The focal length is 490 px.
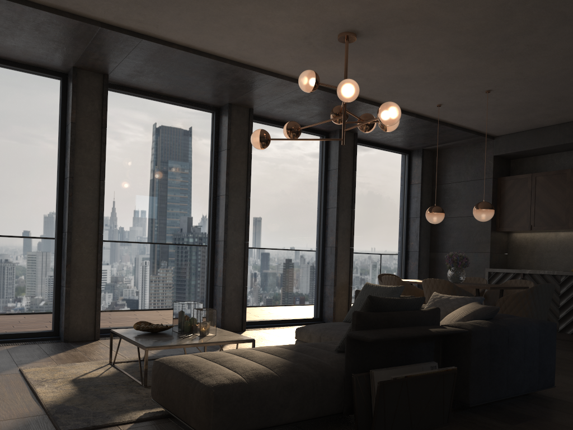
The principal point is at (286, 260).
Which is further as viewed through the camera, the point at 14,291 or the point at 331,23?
the point at 14,291

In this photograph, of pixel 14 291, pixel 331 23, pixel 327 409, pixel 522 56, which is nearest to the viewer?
pixel 327 409

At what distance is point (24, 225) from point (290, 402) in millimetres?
4125

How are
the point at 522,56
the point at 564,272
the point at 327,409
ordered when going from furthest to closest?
the point at 564,272 → the point at 522,56 → the point at 327,409

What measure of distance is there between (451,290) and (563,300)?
8.73 ft

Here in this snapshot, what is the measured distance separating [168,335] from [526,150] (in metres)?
6.12

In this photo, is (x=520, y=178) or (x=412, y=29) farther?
(x=520, y=178)

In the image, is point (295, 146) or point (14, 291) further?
point (295, 146)

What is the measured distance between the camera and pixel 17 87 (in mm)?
5343

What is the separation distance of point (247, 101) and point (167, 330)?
3.37 metres

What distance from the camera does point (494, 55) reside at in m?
4.84

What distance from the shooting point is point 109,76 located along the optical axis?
5664mm

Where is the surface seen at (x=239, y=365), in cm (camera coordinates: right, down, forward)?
(-27, 60, 281)

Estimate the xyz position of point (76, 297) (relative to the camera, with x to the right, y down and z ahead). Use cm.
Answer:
(-232, 41, 548)

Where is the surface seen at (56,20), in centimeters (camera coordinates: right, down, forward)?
(-202, -210, 433)

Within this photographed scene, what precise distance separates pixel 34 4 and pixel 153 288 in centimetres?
330

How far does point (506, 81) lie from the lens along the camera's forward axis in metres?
5.51

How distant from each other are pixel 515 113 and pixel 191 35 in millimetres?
4467

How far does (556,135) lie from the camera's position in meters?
7.08

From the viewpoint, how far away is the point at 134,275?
20.1 feet

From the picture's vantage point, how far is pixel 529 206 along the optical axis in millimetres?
7521

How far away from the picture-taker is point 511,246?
8.12m

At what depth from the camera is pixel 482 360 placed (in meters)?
3.27
